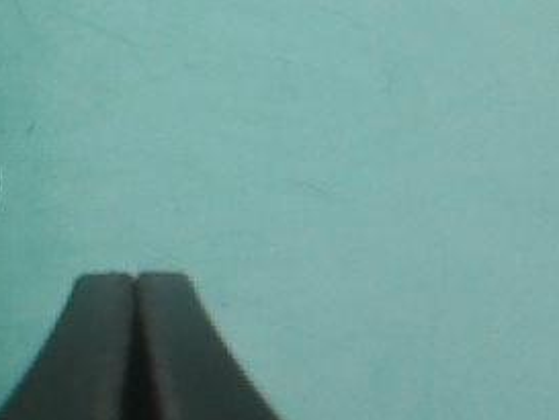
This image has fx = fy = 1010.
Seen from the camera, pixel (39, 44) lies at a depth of 0.216 m.
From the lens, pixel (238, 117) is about 0.226 m away.
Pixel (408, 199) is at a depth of 0.230 m.
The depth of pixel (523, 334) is 0.228 m.
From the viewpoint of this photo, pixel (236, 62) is 0.229 m away.
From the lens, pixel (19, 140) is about 0.210 m away.
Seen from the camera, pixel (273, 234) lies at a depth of 0.221 m.
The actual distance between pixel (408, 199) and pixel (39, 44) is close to 0.088 m.
